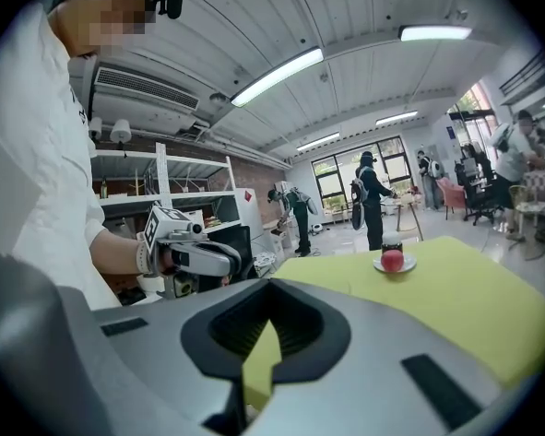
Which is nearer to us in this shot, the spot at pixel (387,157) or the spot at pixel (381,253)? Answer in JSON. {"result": "spot at pixel (381,253)"}
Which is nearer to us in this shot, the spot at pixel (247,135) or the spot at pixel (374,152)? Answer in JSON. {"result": "spot at pixel (247,135)"}
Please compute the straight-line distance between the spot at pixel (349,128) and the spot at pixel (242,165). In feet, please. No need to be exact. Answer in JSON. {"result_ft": 11}
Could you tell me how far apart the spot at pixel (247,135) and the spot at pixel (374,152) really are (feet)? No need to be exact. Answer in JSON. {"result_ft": 14}
